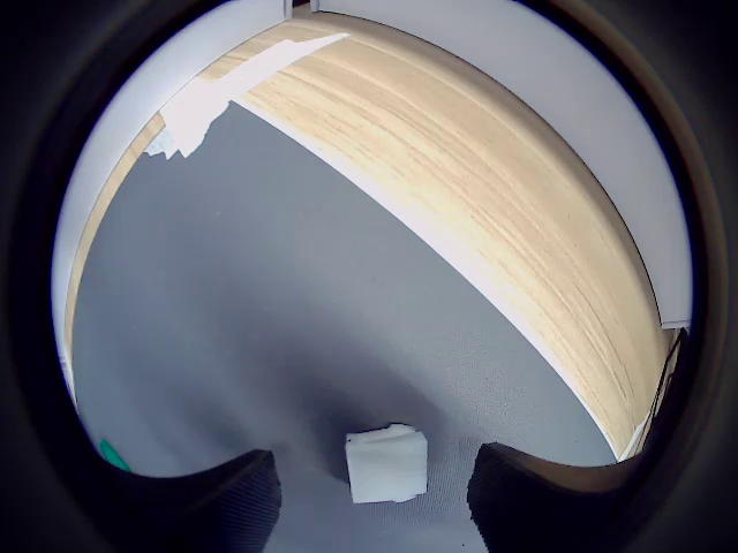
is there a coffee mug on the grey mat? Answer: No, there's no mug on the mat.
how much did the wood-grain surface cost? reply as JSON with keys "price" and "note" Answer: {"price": null, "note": "can't tell the price from a photo"}
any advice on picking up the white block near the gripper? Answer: Center the jaws on its two sides and close gently, since its top edge looks uneven and the material may be soft.
is the spot located at (388,463) further away than 3.5 cm from cam
Return a boolean. Answer: True
